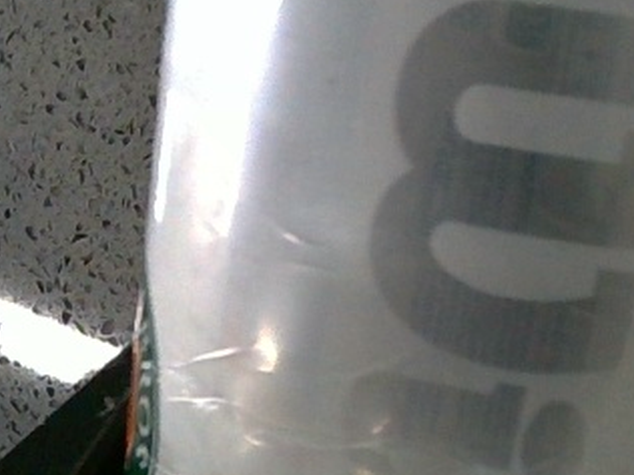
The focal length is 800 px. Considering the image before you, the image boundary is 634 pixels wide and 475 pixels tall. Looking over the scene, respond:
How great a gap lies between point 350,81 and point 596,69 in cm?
1.9

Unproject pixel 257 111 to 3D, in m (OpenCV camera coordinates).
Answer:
(-0.005, -0.011, 0.067)

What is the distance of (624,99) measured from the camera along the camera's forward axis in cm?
6.1

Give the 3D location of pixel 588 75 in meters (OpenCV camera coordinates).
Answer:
(0.021, -0.013, 0.061)

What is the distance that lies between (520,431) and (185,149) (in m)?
0.04

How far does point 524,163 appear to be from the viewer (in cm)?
6.3

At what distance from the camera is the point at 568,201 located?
63mm

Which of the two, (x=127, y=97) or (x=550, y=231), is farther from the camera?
(x=127, y=97)

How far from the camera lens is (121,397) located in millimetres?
78

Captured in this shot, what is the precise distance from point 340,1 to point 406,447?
0.122 ft

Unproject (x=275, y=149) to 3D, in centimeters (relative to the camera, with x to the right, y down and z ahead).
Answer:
(-0.3, -0.7, 6.6)

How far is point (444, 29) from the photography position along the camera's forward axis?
0.06 metres

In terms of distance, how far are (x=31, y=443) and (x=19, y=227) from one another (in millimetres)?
96

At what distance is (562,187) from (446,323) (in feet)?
0.05

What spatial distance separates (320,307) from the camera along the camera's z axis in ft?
0.22

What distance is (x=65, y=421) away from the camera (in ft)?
0.25

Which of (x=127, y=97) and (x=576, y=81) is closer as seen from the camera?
(x=576, y=81)

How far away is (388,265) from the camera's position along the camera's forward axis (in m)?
0.07

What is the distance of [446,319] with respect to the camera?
2.58 inches

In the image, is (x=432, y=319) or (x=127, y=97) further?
(x=127, y=97)
